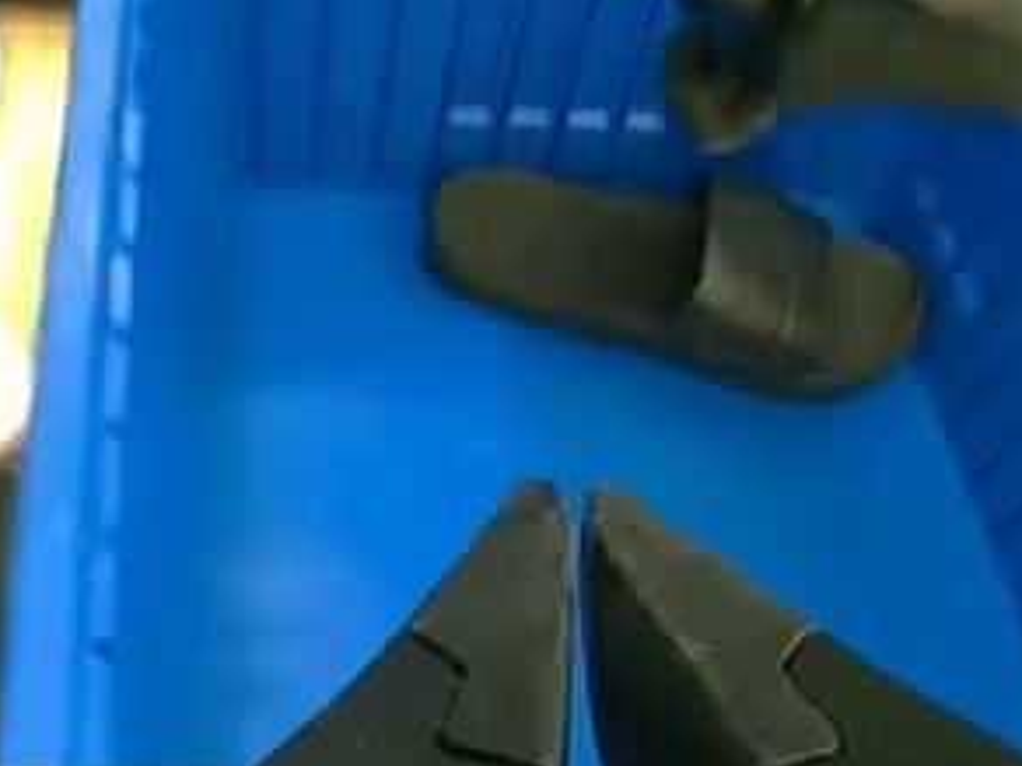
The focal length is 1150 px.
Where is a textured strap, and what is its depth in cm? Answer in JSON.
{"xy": [757, 313], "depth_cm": 55.5}
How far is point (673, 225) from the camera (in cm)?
61.9
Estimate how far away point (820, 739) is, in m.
0.061
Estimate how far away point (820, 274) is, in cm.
57.7
